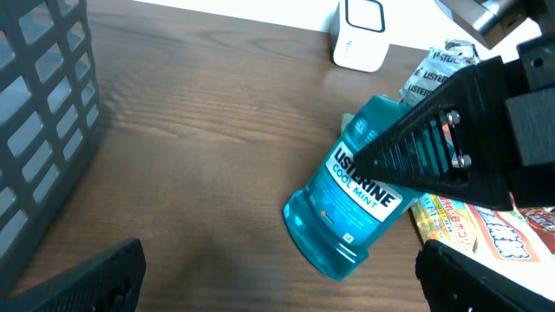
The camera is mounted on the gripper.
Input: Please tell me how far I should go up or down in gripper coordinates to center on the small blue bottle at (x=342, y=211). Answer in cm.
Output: down 5.0
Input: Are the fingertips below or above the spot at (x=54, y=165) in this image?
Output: Below.
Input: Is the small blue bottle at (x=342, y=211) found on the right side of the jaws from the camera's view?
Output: Yes.
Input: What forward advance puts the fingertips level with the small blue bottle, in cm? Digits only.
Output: 9.0
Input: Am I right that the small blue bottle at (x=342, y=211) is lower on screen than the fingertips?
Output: No.
